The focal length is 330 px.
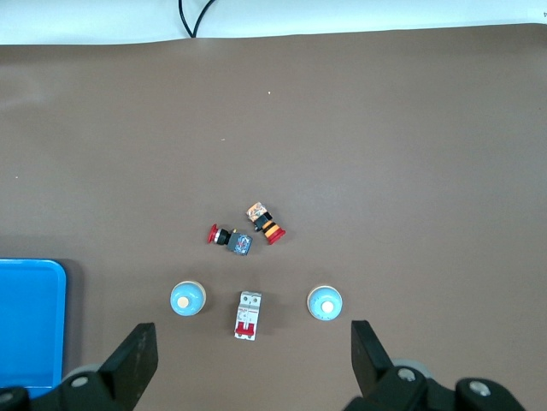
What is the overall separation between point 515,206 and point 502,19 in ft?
1.221

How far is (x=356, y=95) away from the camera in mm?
645

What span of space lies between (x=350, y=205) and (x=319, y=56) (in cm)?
29.9

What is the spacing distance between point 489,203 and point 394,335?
1.026ft

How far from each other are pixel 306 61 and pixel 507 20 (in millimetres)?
407

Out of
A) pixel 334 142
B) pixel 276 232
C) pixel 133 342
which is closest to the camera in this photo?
pixel 133 342

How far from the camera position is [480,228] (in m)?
0.631

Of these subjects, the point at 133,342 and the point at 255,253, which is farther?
the point at 255,253

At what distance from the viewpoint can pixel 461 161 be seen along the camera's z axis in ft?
2.094

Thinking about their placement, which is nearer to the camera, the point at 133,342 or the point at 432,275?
the point at 133,342

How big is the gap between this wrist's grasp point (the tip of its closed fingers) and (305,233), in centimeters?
47.2

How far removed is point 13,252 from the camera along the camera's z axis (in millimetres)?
626

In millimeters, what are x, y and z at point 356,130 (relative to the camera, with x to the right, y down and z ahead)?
(158, -148, 641)

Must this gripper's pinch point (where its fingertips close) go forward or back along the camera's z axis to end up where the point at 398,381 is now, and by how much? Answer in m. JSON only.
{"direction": "back", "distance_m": 0.063}

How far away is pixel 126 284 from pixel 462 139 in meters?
0.707

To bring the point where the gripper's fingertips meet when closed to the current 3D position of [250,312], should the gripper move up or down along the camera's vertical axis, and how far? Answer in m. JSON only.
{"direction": "down", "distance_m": 0.120}

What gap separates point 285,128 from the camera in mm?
641

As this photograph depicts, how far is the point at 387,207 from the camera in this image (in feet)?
2.079

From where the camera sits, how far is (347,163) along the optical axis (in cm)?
63.8

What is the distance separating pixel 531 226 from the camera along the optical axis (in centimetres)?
63.1

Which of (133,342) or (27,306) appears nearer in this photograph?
(133,342)

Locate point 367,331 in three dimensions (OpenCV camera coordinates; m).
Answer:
(0.038, 0.051, 0.134)

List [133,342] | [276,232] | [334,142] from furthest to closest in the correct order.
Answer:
[334,142] > [276,232] > [133,342]

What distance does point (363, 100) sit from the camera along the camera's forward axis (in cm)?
64.5

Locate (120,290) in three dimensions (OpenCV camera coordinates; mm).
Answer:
(-293, 159, 624)

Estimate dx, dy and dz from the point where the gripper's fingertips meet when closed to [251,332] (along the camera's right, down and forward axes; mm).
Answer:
(-29, 151, 391)

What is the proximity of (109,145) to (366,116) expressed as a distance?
50.2 cm
